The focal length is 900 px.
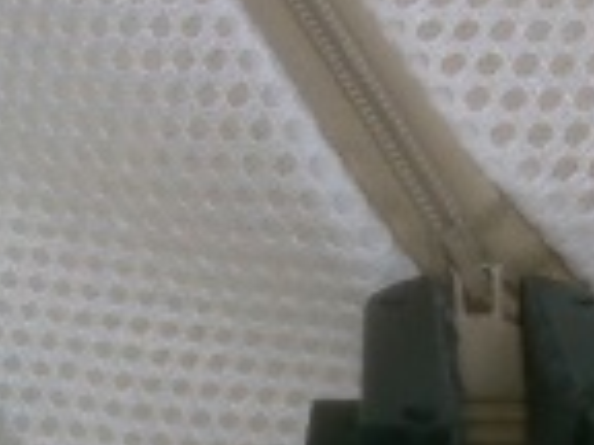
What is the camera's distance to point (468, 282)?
0.100 meters

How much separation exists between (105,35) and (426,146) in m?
0.040

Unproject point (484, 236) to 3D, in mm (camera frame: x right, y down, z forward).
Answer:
(22, 2, 103)

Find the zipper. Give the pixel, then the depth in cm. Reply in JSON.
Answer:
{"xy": [311, 22], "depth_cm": 10.6}

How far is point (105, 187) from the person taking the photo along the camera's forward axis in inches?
4.44

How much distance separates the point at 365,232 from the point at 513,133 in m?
0.021

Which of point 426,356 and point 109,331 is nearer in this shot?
point 426,356

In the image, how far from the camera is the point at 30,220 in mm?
119

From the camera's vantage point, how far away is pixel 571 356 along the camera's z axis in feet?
0.262

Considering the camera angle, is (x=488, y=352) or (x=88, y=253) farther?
(x=88, y=253)

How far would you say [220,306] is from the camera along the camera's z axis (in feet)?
0.354

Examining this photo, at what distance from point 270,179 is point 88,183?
2.4 centimetres

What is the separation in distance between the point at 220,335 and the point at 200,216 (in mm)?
14

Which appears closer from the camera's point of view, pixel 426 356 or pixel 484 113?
pixel 426 356

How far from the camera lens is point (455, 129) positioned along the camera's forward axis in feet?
0.346

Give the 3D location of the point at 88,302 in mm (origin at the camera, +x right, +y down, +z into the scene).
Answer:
(-26, 10, 115)

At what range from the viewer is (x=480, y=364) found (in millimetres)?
93

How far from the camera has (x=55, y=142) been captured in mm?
115
